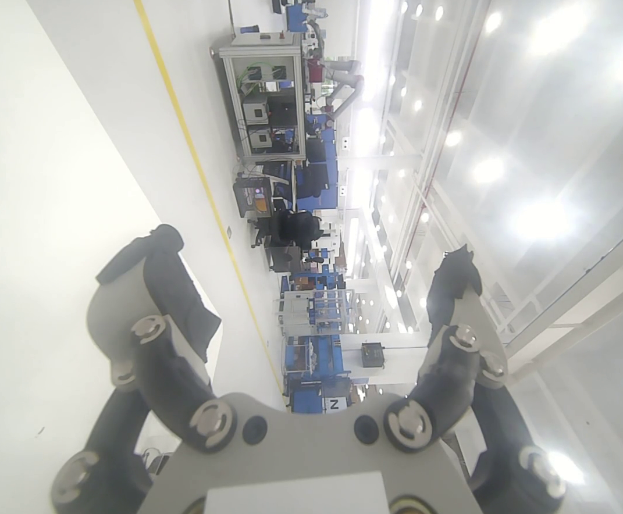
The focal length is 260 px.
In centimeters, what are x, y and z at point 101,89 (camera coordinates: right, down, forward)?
(-103.4, -83.0, 126.8)

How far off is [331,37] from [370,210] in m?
3.903

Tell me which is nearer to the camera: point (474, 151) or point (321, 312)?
point (474, 151)

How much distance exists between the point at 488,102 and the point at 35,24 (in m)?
5.866

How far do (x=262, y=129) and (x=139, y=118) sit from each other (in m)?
1.961

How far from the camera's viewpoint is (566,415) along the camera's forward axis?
163.34 inches

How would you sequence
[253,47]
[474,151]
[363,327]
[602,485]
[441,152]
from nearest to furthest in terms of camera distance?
[253,47], [602,485], [474,151], [441,152], [363,327]

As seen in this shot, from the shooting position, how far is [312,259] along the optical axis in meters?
5.744

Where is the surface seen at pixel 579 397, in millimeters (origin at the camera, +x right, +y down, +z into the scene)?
(4111, 2134, 3968)

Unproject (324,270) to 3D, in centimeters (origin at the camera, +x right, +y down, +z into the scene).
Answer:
(34.9, 33.3, 671.1)

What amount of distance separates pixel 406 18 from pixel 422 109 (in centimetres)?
185.9

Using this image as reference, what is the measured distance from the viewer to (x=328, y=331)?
6.435 meters

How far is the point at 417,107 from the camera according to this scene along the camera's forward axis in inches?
233.47

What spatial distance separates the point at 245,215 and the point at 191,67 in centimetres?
191.9

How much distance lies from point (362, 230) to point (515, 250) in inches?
133.05

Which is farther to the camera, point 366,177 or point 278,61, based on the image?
point 366,177

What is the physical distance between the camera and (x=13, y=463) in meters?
0.302

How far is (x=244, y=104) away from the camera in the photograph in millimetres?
2986

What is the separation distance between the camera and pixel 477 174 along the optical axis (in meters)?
4.799

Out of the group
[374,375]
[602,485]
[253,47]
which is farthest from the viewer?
[374,375]

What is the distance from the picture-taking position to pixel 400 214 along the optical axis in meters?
7.152

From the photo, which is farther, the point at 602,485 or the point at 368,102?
the point at 368,102

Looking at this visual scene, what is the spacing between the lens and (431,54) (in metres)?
5.262
